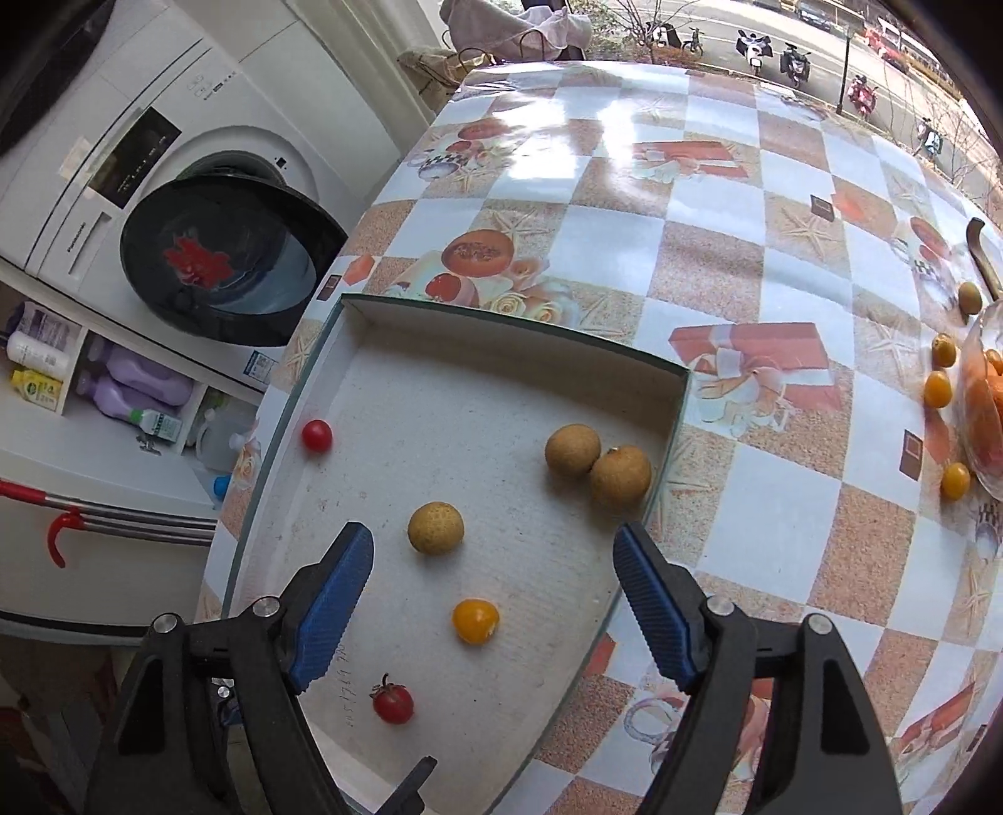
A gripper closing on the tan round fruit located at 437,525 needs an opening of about 27 mm.
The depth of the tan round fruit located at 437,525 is 171 mm.
